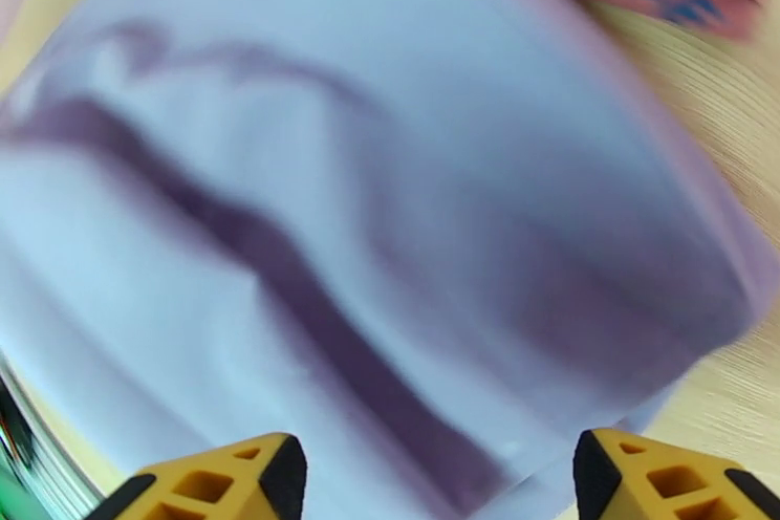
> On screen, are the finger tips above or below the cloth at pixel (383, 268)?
below
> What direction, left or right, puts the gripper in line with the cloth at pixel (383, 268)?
left
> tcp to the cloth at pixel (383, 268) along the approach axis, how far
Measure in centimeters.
9.1 cm
